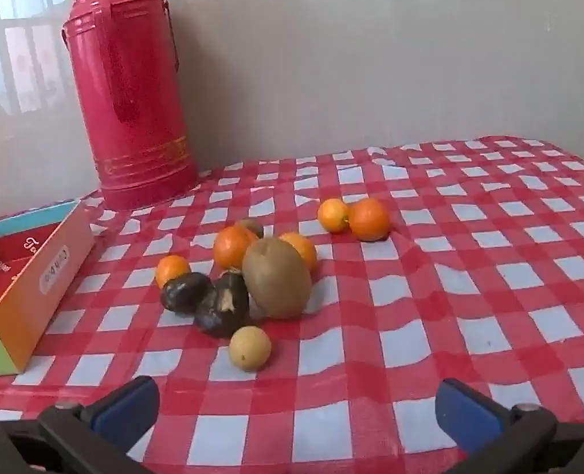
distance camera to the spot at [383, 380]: 22.7 centimeters
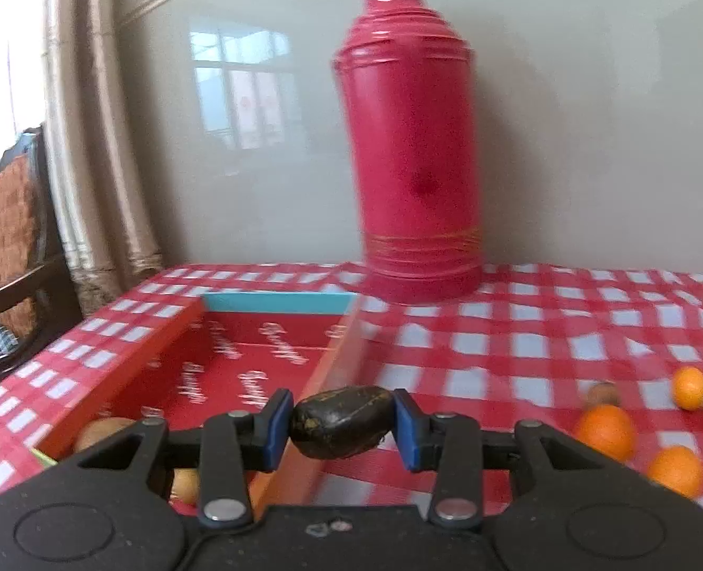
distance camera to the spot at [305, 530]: 5.1 centimeters
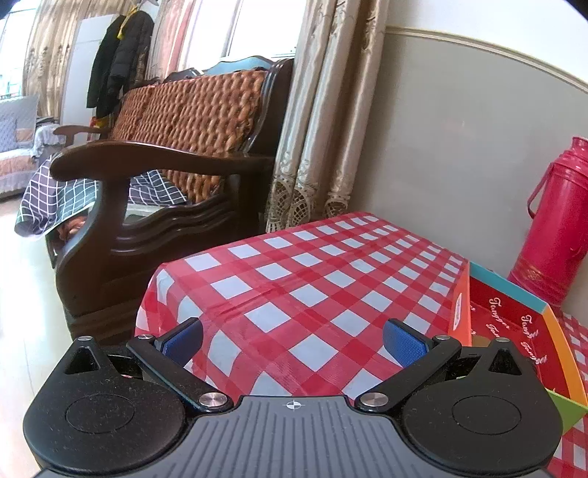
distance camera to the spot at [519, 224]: 46.2 centimeters
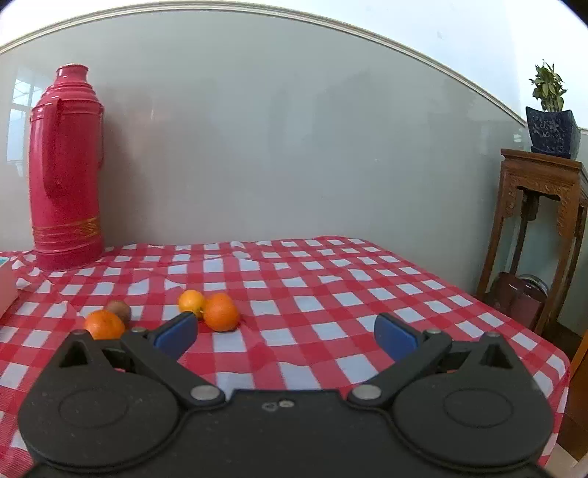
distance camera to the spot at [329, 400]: 5.5 centimeters
